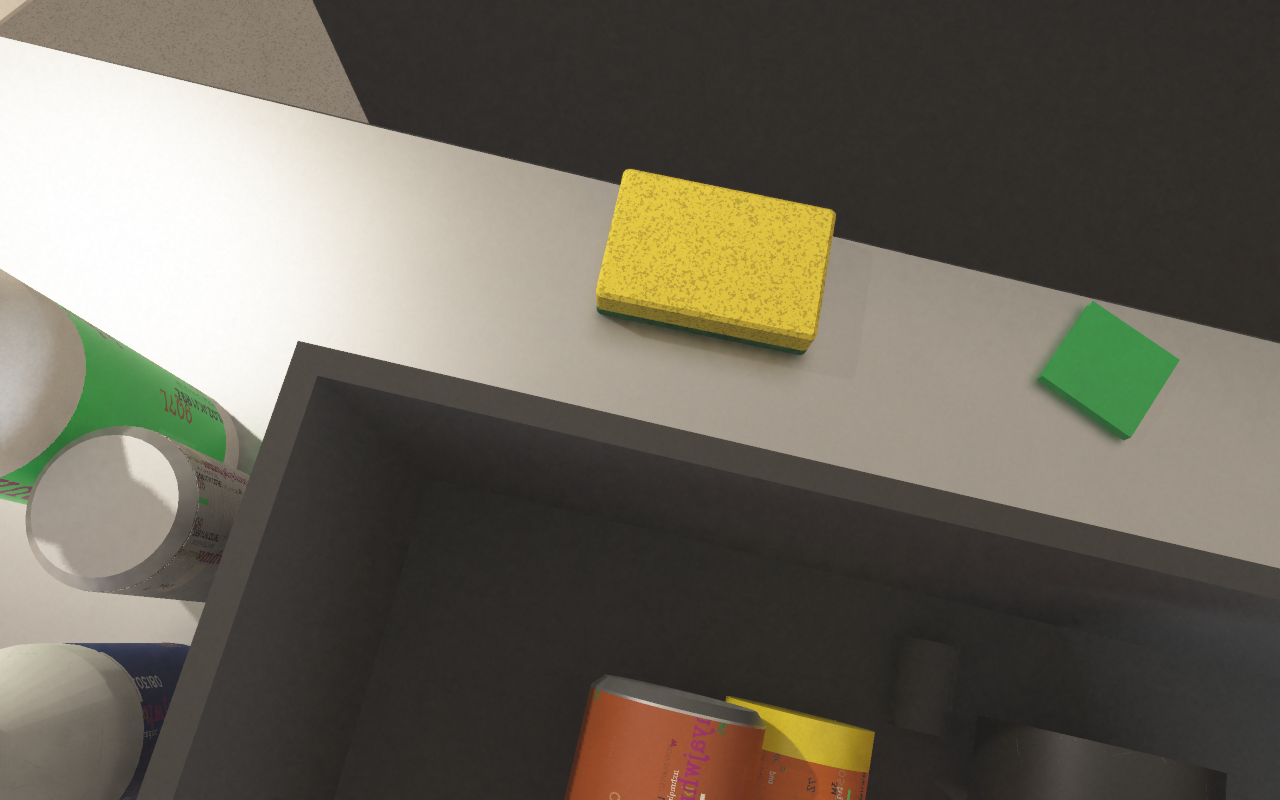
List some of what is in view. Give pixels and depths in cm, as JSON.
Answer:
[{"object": "can", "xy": [133, 515], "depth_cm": 27.9}, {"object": "sponge", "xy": [716, 262], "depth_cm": 42.6}]

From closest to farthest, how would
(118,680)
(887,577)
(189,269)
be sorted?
(118,680), (887,577), (189,269)

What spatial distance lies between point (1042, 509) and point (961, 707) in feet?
0.334

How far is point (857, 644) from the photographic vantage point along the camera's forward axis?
0.404m

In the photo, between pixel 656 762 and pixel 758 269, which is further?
pixel 758 269

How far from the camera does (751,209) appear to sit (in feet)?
1.423

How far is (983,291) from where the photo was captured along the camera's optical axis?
45.5 centimetres

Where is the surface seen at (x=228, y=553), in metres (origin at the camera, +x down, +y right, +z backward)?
(0.042, -0.112, -0.242)

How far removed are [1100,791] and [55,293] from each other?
1.645ft

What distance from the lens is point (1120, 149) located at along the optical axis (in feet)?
2.518

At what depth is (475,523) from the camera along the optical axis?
1.353 feet

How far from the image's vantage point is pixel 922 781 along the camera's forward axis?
1.280ft

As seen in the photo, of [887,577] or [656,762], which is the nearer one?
[656,762]

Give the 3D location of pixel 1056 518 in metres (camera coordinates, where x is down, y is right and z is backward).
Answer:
(0.034, 0.118, -0.253)

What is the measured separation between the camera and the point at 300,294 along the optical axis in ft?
1.449

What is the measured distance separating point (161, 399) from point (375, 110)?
0.751m

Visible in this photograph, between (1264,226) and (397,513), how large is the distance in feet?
2.741

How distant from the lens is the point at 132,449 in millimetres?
285
